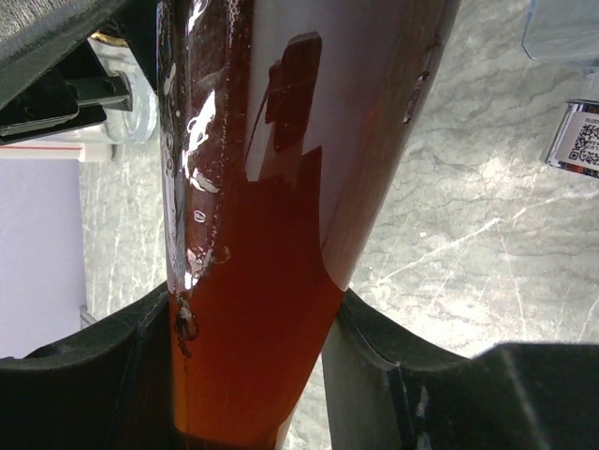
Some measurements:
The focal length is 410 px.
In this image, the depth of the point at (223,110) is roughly 7 cm.
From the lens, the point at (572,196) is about 21 cm away.
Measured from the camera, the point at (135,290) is 61 cm away.
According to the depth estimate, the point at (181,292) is 9 cm from the camera.
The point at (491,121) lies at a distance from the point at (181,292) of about 21 cm.
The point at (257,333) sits 9 cm from the camera.
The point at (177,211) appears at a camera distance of 9 cm.
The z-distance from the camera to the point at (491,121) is 23 cm.
